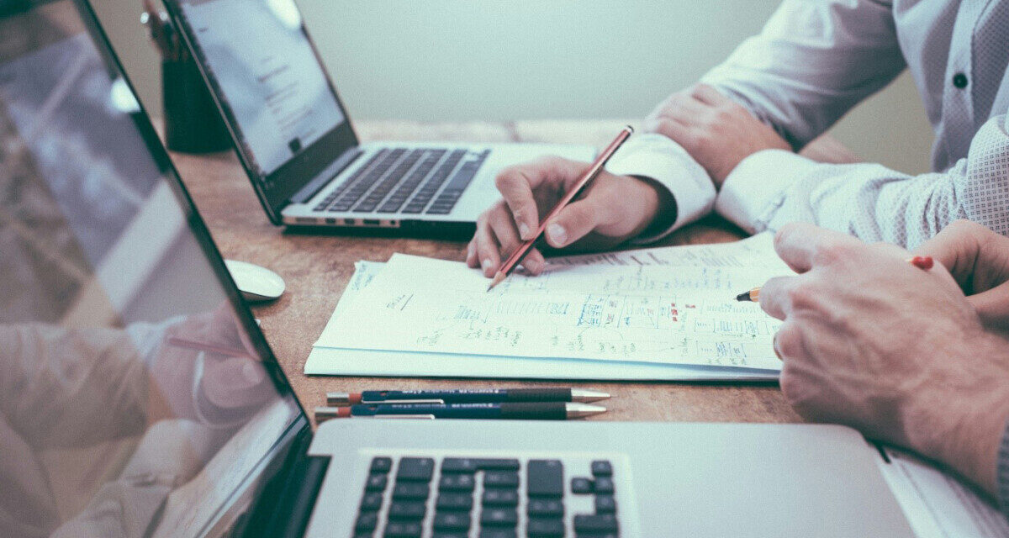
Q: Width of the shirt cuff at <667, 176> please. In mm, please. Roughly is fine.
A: 83 mm
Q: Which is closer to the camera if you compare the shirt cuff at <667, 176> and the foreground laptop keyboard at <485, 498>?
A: the foreground laptop keyboard
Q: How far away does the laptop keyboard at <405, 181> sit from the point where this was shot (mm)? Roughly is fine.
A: 666 mm
